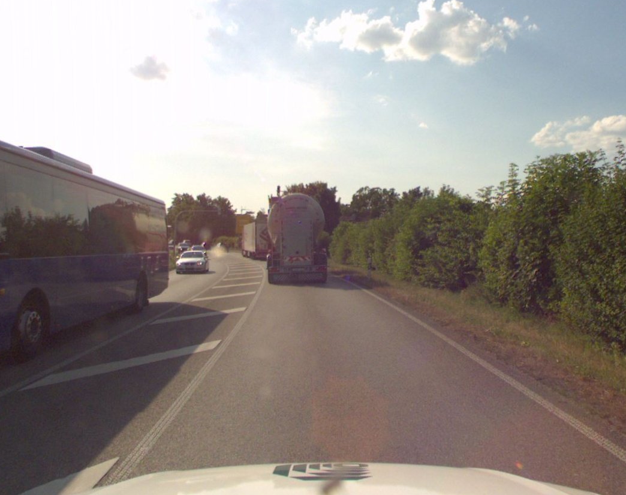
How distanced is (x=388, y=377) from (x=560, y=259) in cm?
529

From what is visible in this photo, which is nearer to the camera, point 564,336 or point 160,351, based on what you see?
point 160,351

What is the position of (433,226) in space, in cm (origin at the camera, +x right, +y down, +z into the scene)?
(430, -76, 2096)

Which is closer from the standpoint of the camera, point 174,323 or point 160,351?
point 160,351

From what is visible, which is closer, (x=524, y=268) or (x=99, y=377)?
(x=99, y=377)

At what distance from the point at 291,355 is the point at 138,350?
7.89ft

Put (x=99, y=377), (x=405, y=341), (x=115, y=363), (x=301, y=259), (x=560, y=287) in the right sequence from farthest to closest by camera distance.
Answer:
(x=301, y=259), (x=560, y=287), (x=405, y=341), (x=115, y=363), (x=99, y=377)

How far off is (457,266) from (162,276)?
9.32 meters

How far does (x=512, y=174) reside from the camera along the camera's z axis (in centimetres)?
1411

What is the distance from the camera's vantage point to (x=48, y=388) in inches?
255

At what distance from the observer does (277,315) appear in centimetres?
1317

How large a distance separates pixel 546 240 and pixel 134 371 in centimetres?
856

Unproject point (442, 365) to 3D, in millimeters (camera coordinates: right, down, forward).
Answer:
(1634, 1483, 7442)

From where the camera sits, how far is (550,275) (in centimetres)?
1184

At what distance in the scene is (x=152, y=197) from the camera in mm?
15637

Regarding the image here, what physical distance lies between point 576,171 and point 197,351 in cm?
916

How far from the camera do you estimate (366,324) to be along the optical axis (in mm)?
11357

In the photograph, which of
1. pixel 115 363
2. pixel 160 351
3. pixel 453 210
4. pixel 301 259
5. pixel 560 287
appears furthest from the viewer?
pixel 301 259

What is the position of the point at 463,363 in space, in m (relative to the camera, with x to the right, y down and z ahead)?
(1.93, 1.47, 7.49)

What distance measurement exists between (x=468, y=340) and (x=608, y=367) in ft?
7.74

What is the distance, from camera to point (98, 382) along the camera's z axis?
6.75m

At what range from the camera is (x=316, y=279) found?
78.6 ft

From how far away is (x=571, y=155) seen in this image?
42.6ft
